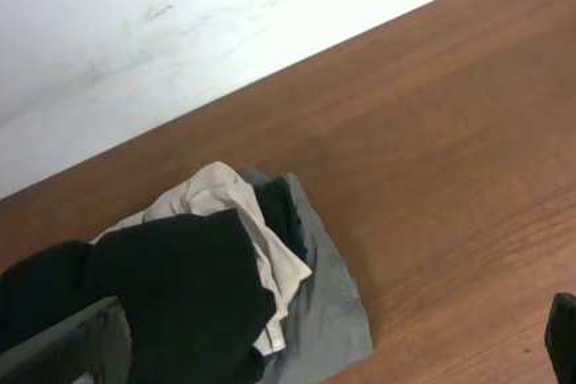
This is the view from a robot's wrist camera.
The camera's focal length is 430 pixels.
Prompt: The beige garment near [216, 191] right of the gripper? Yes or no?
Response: no

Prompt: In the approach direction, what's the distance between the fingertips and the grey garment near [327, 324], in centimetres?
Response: 23.8 centimeters

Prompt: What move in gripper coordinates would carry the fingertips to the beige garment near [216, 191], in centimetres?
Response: 12.1 centimeters to the left, 13.4 centimeters down and 29.4 centimeters forward

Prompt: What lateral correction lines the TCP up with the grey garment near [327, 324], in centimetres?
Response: 1.4 centimeters to the left

